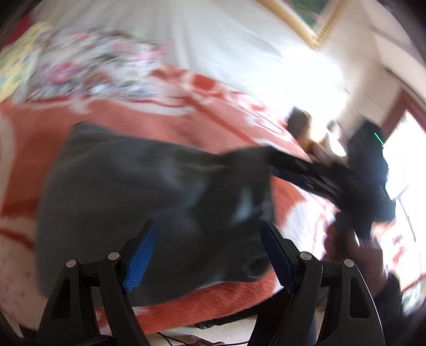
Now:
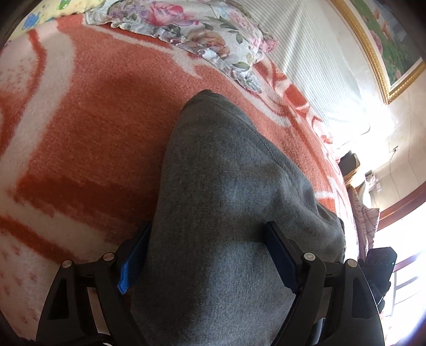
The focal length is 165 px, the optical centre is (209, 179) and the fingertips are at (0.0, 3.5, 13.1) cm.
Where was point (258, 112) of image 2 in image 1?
[147, 114]
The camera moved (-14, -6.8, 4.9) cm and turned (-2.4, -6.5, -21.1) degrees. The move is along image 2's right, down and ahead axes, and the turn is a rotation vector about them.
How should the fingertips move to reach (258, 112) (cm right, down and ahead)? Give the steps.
Match in image 1: (147, 114)
Lens distortion: too large to triangulate
Depth ≈ 30.0 cm
Right of the camera ≈ 9.9 cm
Down from the camera ≈ -13.5 cm
From the fingertips = (right, down, depth) - fingertips = (9.9, -13.5, 30.0) - (0.0, 3.5, 13.1) = (9.9, -17.0, 16.9) cm
Between the fingers? no
